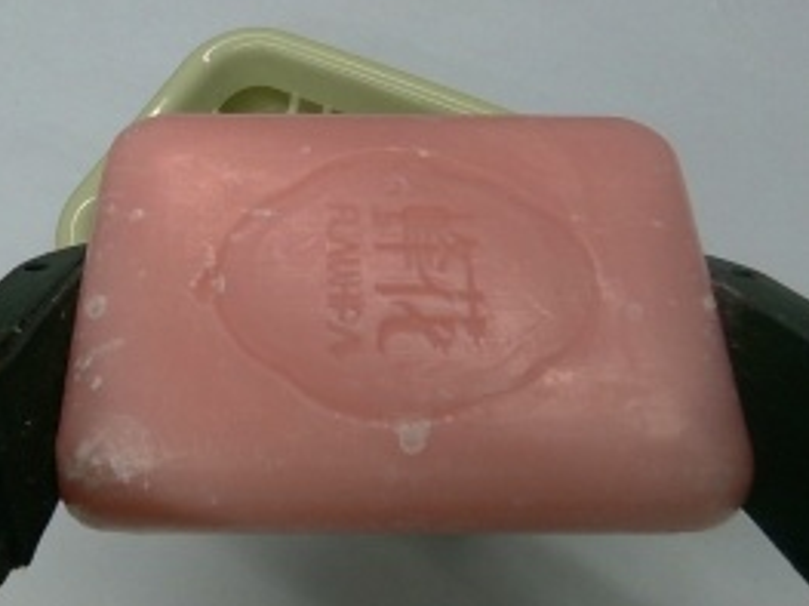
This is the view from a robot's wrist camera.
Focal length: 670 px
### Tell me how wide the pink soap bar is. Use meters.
Around 0.049 m.

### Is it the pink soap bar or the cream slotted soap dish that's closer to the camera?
The pink soap bar.

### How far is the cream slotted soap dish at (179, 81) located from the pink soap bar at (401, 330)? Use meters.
Around 0.119 m.

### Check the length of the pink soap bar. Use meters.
Around 0.073 m.

